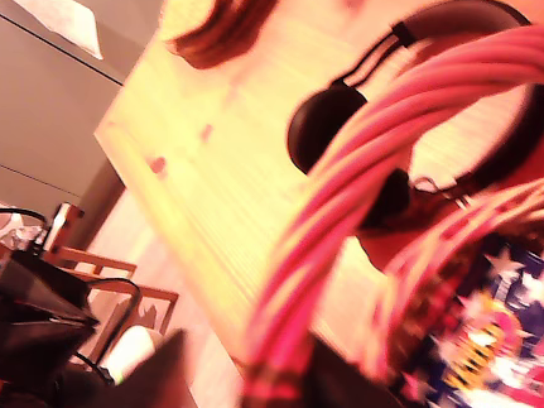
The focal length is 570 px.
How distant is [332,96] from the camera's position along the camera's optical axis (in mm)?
449

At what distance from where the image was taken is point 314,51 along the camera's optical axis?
57.9 centimetres

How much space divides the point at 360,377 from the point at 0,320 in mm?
305

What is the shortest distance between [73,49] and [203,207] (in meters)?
1.567

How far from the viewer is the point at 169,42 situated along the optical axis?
71.0 centimetres

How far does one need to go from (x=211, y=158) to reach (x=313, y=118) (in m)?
0.205

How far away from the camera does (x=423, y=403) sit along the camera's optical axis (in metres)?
0.325

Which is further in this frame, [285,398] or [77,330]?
[77,330]

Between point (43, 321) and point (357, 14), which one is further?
point (357, 14)

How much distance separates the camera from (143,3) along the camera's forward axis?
192.1 cm

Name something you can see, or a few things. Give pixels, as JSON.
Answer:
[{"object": "handle", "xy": [327, 250]}]

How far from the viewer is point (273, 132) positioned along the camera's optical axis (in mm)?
571

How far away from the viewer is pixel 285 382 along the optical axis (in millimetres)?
117

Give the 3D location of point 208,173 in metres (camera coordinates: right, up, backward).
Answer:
(-0.068, 0.033, -0.619)

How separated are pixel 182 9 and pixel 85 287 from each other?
1.452 feet

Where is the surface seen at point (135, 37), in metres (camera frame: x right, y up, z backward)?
(-0.472, 0.578, -1.986)

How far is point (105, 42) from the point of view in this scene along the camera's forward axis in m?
1.947

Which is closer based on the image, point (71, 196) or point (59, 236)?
point (59, 236)
